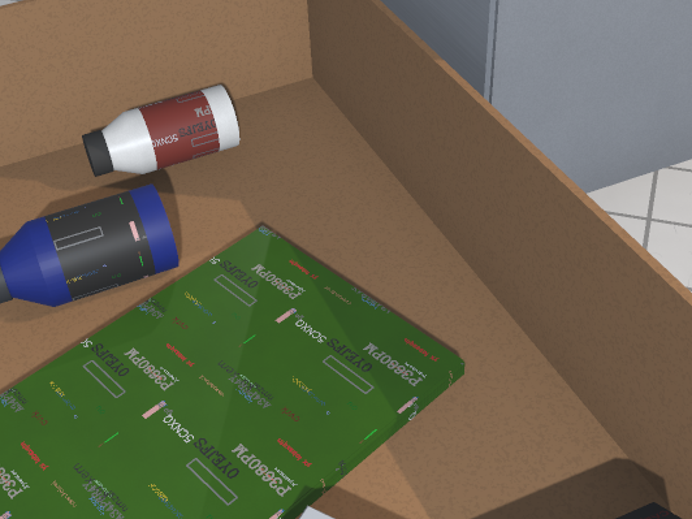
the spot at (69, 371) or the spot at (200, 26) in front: the spot at (69, 371)
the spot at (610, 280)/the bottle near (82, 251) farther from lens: the bottle near (82, 251)
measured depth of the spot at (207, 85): 71.3 cm
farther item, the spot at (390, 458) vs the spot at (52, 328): the spot at (52, 328)
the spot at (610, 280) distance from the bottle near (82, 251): 29.0 cm
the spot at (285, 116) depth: 71.2 cm
